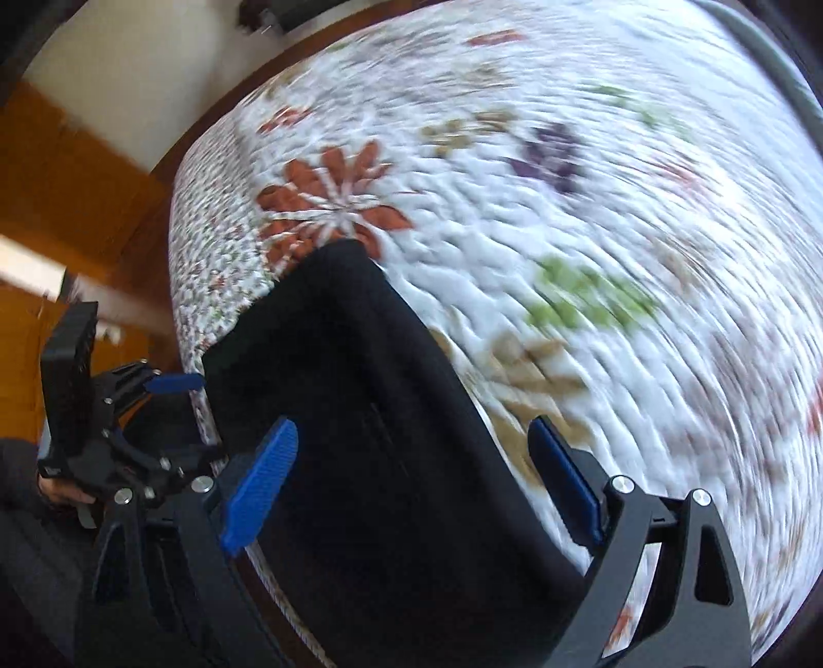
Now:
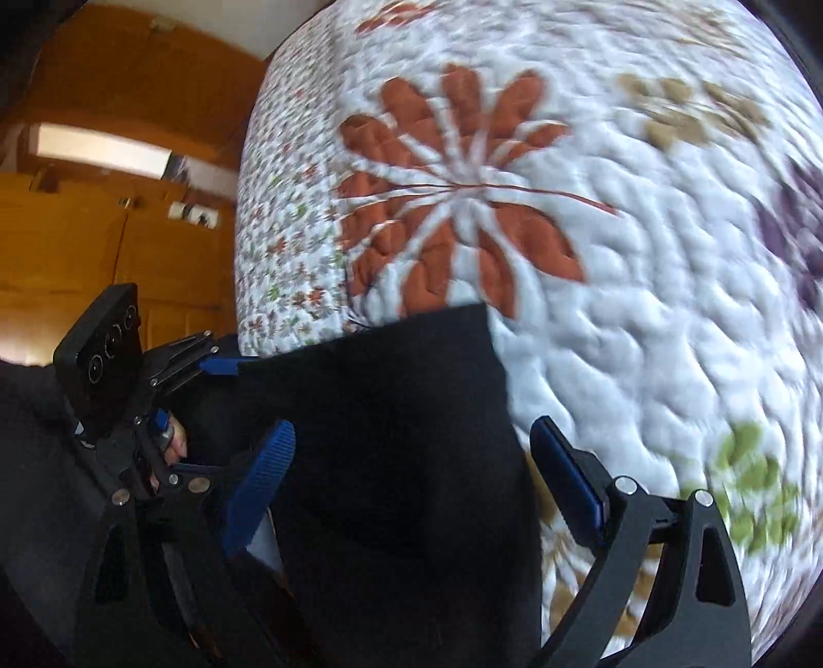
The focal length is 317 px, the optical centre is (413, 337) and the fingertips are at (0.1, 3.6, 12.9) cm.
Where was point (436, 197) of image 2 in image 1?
[327, 218]
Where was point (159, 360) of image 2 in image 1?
[107, 383]
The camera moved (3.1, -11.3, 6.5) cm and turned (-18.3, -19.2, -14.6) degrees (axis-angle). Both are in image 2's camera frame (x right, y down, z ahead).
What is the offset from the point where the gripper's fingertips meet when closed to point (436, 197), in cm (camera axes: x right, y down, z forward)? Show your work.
Same point in image 1: (327, 218)
Lens distortion: too large to triangulate
Estimated depth ≈ 14.8 cm
Right of the camera ≈ 1.2 cm
Down from the camera ≈ -7.0 cm
From the fingertips = (right, down, depth) - fingertips = (1.2, -7.0, 14.8) - (0.1, 3.6, 12.9) = (1.1, -10.6, 1.9) cm
Between the fingers? no
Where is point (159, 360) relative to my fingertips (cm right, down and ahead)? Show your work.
Same point in image 1: (107, 383)
Lens distortion: too large to triangulate
Estimated depth ≈ 19.9 cm
Right of the camera ≈ -21.0 cm
Down from the camera ≈ 1.9 cm
From the fingertips = (right, down, depth) - fingertips = (-21.0, 1.9, 19.9) - (0.1, 3.6, 12.9) = (-21.1, -1.7, 7.0) cm
Between the fingers? no
